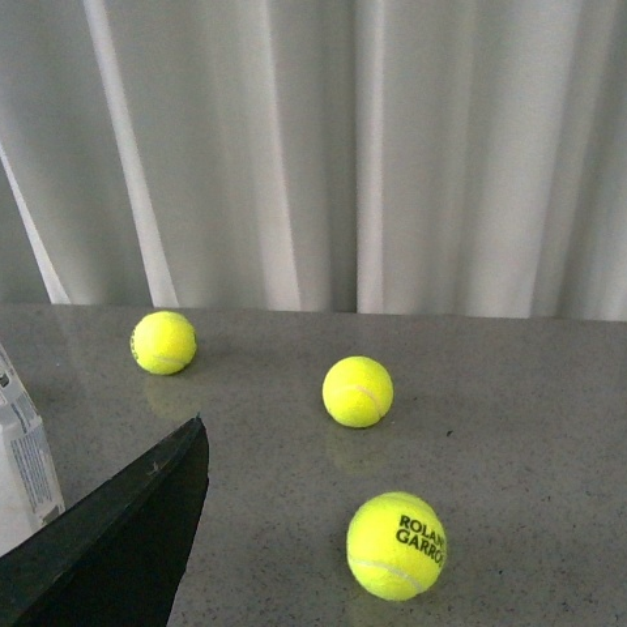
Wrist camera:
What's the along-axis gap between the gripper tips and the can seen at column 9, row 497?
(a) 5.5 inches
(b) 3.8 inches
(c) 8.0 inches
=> (a) 5.5 inches
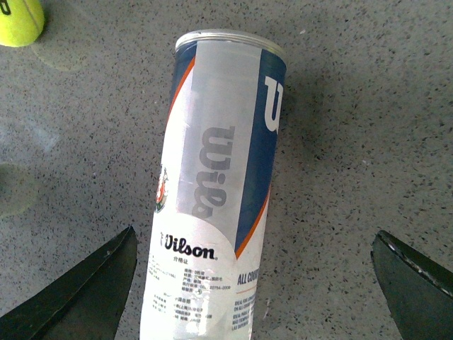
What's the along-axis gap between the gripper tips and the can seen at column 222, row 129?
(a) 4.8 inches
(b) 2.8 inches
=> (b) 2.8 inches
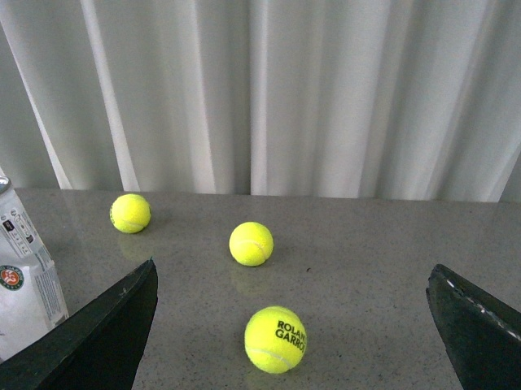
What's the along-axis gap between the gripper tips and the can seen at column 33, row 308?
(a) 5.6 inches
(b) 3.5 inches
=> (a) 5.6 inches
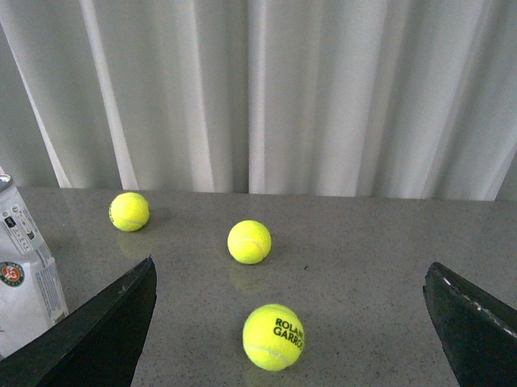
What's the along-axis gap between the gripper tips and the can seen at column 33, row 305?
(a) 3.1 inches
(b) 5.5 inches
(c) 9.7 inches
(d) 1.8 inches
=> (b) 5.5 inches
